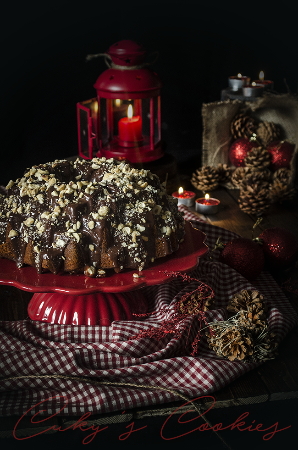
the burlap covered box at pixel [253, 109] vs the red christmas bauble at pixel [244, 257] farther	The burlap covered box
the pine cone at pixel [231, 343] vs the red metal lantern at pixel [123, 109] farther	The red metal lantern
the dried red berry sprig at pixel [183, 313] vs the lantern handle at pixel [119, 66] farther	The lantern handle
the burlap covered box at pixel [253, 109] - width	18.4 cm
